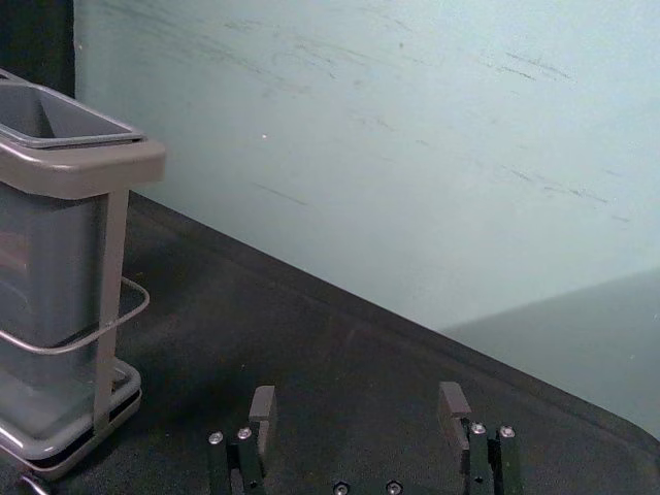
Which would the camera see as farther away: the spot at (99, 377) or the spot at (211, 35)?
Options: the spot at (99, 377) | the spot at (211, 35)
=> the spot at (211, 35)
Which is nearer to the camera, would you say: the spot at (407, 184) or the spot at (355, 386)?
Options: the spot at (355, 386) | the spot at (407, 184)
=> the spot at (355, 386)
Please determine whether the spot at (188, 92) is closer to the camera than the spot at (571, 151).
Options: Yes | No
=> No
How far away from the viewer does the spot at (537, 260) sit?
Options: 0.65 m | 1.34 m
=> 0.65 m
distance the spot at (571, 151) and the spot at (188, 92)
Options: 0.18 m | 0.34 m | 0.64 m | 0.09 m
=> 0.64 m
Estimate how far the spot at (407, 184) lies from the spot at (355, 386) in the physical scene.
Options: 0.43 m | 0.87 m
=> 0.43 m
